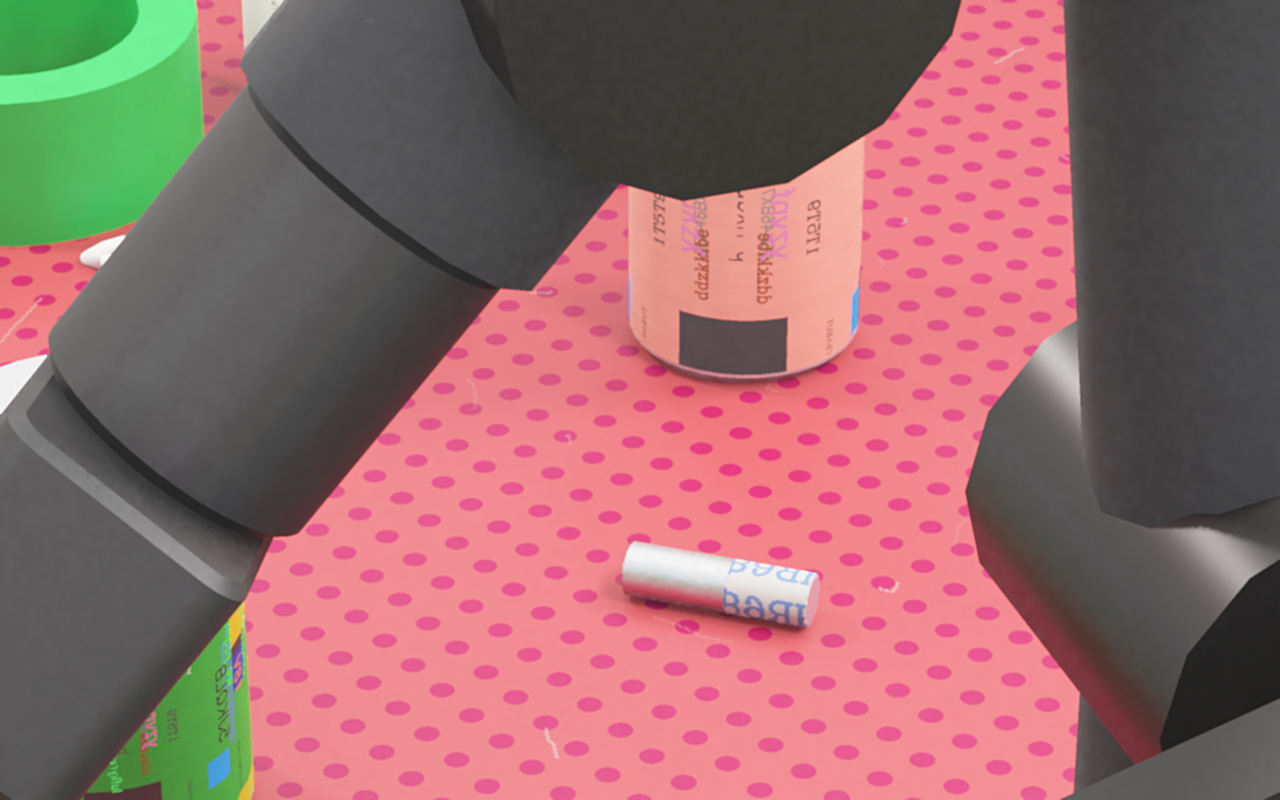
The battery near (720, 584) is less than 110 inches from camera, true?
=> Yes.
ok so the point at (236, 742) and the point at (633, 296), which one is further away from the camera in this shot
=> The point at (633, 296).
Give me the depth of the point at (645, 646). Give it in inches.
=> 46.8 inches.
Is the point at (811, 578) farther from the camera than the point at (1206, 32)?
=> Yes.
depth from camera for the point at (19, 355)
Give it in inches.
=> 51.6 inches.
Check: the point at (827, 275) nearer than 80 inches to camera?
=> Yes.
